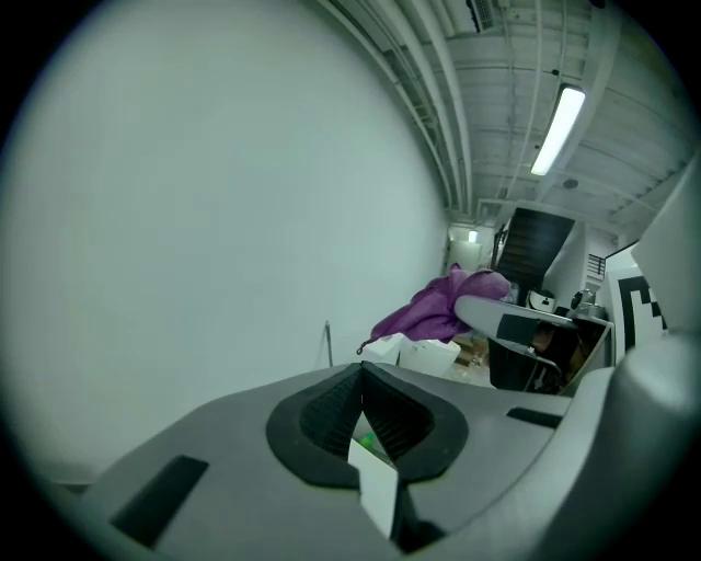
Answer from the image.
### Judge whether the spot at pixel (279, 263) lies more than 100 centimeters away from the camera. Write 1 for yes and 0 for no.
0

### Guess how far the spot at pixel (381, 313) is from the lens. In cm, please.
From the viewpoint of this photo, the spot at pixel (381, 313) is 156.8 centimeters away.

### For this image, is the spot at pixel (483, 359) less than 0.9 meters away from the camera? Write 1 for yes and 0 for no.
0

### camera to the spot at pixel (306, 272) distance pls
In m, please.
Relative to the camera, the spot at pixel (306, 272) sits at a depth of 0.790 meters.

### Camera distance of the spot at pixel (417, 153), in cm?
The spot at pixel (417, 153) lies at roughly 147.2 centimeters from the camera.

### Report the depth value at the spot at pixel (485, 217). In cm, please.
From where the picture was taken, the spot at pixel (485, 217) is about 289.9 centimeters away.

